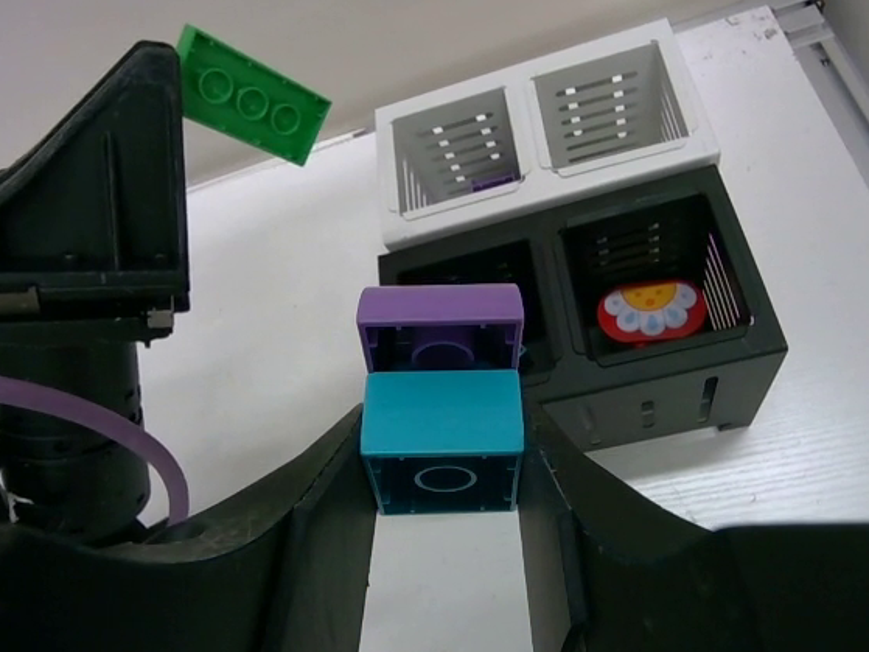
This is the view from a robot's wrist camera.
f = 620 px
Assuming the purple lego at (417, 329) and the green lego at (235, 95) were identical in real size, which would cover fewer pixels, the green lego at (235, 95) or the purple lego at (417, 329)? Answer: the green lego
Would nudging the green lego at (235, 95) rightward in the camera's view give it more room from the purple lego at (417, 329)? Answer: no
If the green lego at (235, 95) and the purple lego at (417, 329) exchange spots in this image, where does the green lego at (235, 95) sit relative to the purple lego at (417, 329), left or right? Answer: right
